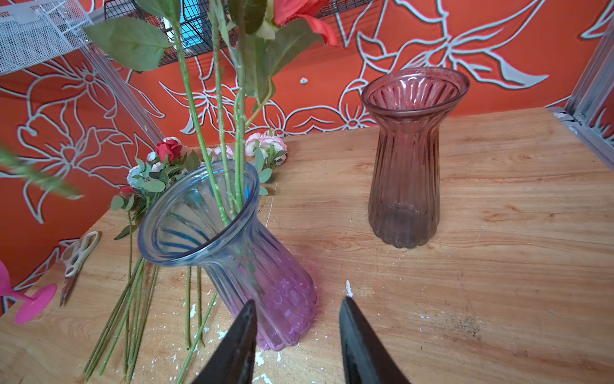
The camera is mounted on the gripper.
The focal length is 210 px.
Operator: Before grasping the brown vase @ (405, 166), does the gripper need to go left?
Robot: no
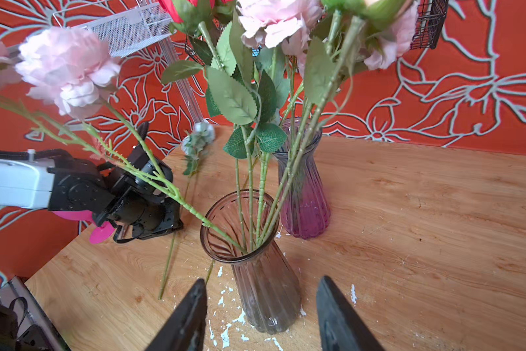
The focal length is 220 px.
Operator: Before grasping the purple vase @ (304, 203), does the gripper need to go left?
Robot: no
